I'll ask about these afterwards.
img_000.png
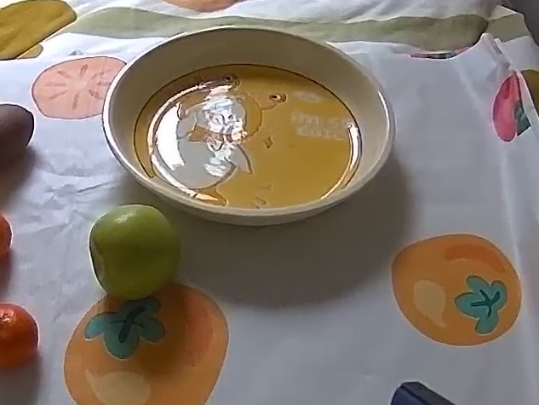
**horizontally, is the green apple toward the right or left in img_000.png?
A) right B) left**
B) left

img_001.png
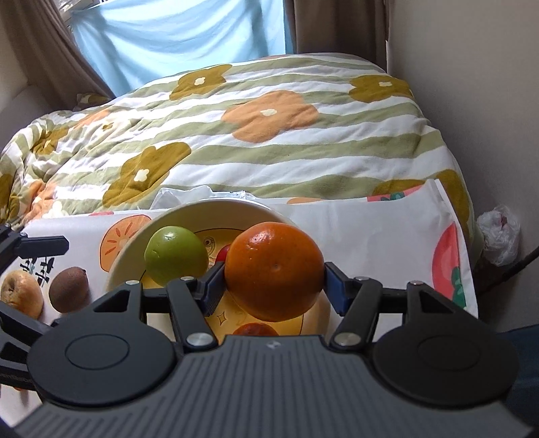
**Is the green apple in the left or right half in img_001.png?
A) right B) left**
B) left

